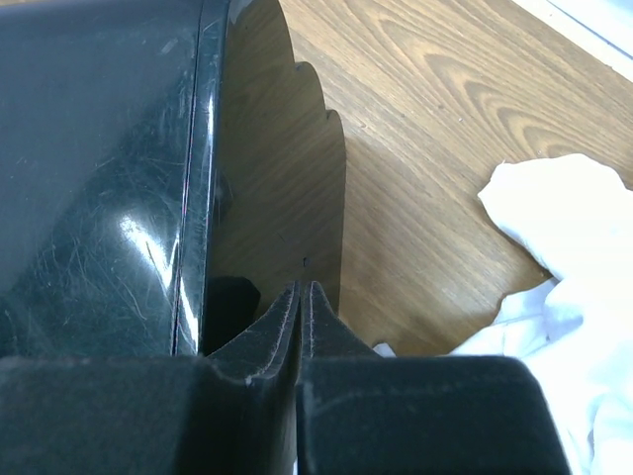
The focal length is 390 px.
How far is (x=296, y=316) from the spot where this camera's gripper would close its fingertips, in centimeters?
4.0

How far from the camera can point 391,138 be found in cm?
28.2

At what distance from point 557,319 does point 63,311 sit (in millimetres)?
216

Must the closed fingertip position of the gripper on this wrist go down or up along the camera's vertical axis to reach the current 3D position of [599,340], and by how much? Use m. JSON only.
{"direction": "down", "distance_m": 0.028}

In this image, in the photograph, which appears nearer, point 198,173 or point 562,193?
point 198,173

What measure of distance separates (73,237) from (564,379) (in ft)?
0.75

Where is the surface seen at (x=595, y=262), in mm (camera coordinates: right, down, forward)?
(141, 12, 195)

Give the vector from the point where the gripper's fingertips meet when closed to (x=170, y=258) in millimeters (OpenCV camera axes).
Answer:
(-34, -14, -45)

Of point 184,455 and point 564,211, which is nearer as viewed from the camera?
point 184,455

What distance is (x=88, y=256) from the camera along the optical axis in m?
0.11

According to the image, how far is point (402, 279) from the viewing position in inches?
10.80

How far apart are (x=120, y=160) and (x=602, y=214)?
23.9 centimetres

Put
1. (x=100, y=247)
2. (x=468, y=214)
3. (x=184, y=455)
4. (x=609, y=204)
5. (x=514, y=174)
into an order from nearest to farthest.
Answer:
(x=184, y=455) < (x=100, y=247) < (x=609, y=204) < (x=514, y=174) < (x=468, y=214)

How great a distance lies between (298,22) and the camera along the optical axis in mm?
306

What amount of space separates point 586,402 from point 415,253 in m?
0.13

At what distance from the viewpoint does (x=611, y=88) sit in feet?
0.82

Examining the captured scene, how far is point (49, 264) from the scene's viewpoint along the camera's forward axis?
0.352 ft

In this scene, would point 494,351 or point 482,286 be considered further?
point 482,286

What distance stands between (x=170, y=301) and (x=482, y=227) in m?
0.22

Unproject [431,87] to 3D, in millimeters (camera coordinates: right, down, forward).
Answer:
(81, -109, 277)

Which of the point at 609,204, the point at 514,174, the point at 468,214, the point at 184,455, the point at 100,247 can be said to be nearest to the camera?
the point at 184,455

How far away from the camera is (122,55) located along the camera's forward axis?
11.2 centimetres

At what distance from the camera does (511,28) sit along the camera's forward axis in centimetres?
26.7

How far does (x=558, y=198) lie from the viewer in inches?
8.89

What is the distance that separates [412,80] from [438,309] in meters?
0.17

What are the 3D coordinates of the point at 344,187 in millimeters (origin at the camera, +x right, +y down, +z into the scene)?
(18, -37, 280)

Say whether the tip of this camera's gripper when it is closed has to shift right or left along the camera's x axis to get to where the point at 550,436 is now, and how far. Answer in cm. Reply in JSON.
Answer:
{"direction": "right", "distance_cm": 2.4}
